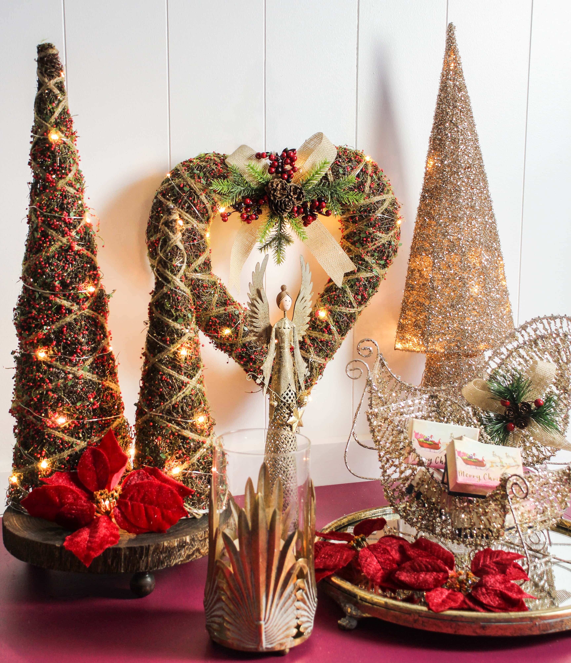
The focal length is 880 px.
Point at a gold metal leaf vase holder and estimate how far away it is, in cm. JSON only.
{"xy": [260, 547], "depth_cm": 89.4}
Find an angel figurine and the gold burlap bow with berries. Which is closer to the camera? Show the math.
Angel figurine: pixel (282, 364), depth: about 107.5 cm
Gold burlap bow with berries: pixel (313, 231), depth: about 127.1 cm
Depths: 107.5 < 127.1
Closer to the camera: angel figurine
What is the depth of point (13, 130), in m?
1.19
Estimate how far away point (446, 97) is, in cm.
133.6
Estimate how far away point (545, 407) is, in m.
1.13
